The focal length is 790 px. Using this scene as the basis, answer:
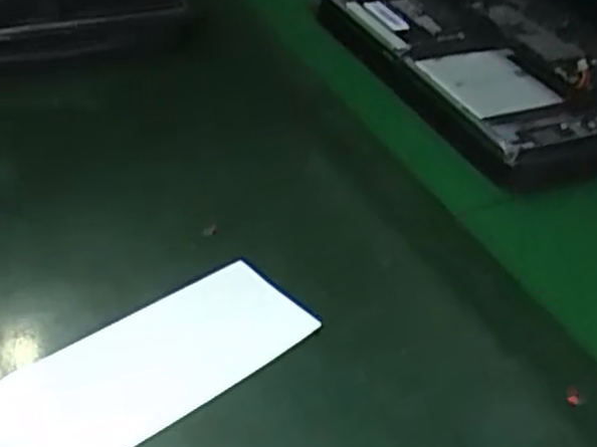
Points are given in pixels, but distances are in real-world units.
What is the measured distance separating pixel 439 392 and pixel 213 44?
0.314 m

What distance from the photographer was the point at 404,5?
0.612 metres

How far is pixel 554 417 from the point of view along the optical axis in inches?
13.03

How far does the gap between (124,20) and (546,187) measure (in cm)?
29.2

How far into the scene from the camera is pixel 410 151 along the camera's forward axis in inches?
18.18

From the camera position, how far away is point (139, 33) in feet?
1.723

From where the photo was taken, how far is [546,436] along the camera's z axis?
1.061 feet

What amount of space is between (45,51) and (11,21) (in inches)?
1.07

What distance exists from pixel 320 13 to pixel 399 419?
0.391m

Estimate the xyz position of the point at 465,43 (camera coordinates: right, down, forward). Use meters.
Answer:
(0.119, -0.128, 0.561)

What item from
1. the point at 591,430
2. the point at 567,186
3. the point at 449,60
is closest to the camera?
the point at 591,430

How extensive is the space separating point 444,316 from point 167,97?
0.920 ft

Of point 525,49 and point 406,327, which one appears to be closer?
point 406,327

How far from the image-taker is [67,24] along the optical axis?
50.7 cm

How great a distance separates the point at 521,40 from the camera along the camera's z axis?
0.596 metres

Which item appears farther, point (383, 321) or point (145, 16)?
point (145, 16)

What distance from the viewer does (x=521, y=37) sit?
0.596 m

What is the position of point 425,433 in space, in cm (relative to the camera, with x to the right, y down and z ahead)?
(5.0, 8.3, 31.3)

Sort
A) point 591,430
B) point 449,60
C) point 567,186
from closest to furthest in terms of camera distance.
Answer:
point 591,430
point 567,186
point 449,60

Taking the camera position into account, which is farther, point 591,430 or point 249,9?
point 249,9

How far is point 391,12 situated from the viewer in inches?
23.62

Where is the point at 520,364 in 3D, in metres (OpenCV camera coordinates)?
(0.097, 0.062, 0.346)

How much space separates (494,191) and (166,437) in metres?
0.254
